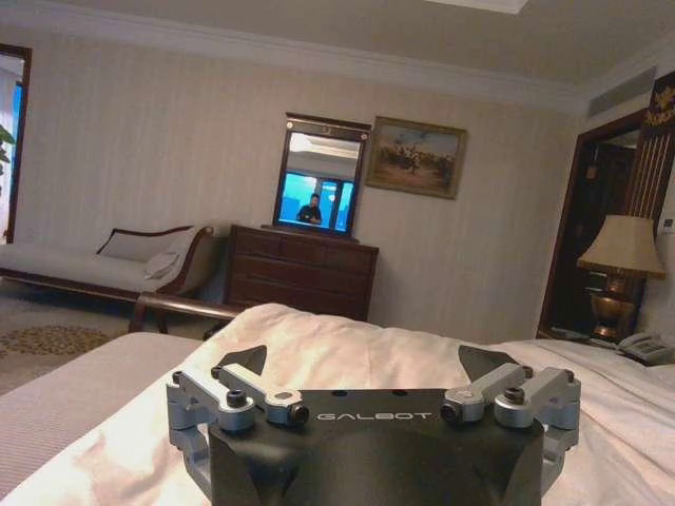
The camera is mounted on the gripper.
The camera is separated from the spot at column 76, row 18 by 11.6 feet.
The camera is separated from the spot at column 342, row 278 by 10.4 feet.
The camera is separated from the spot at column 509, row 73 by 11.3 feet.
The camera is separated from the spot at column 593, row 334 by 7.9 feet.
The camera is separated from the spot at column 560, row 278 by 11.4 feet.
